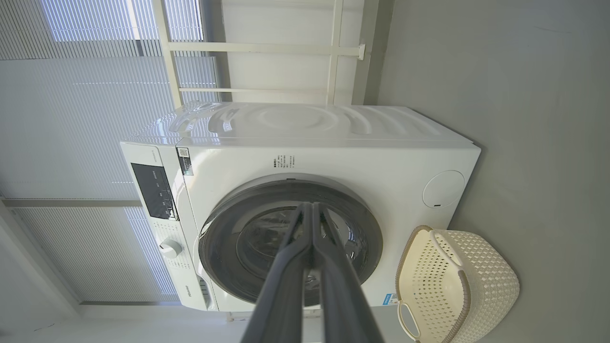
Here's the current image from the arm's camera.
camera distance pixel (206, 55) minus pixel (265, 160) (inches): 23.2
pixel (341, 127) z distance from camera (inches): 22.0
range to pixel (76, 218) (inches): 59.0
